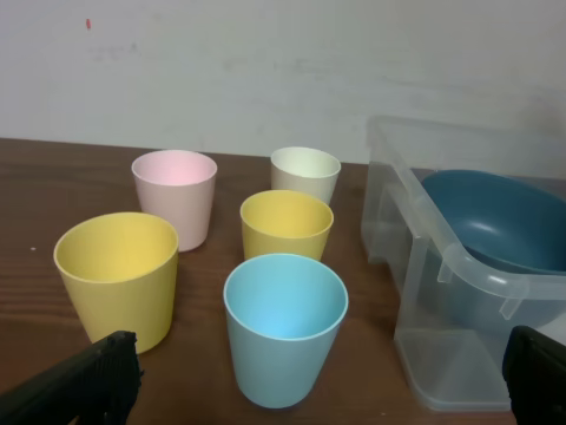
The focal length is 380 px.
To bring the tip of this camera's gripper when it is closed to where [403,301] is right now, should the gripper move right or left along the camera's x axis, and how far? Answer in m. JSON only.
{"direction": "right", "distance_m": 0.084}

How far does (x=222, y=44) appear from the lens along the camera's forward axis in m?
0.525

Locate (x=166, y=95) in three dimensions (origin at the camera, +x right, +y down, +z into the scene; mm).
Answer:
(-164, -167, 559)

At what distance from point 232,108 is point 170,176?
0.211 meters

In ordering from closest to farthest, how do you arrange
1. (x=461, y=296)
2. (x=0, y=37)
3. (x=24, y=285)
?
1. (x=461, y=296)
2. (x=24, y=285)
3. (x=0, y=37)

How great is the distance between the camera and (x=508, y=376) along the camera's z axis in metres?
0.089

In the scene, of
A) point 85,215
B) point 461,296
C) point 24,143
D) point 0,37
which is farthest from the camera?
point 24,143

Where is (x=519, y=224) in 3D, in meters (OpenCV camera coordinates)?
(0.248, 0.013, 0.381)

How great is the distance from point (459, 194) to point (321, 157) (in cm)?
15.6

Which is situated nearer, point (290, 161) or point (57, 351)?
point (57, 351)

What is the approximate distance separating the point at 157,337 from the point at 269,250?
10.3 centimetres

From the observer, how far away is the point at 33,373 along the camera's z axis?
0.269 m

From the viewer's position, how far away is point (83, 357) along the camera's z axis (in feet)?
0.263

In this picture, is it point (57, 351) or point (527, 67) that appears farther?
point (527, 67)

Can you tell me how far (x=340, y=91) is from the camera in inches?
22.19

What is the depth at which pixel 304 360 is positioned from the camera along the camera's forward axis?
8.72 inches

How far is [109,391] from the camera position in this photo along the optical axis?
0.086 metres

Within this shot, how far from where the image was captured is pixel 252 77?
550mm

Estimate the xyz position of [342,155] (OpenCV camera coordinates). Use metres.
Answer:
(0.098, -0.093, 0.618)

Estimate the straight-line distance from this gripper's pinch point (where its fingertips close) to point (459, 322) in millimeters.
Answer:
156

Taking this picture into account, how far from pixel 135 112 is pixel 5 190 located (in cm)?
19.3

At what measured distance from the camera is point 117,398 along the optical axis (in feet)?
0.292

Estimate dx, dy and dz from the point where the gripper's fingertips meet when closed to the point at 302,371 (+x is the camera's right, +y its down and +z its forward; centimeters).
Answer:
(0.5, 6.2, 13.5)

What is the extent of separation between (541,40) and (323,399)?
58.7 cm

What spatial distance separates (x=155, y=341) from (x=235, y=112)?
1.230ft

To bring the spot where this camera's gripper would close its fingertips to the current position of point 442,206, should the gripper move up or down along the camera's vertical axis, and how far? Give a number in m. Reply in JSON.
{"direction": "up", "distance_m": 0.041}

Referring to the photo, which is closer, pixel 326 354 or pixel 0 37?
pixel 326 354
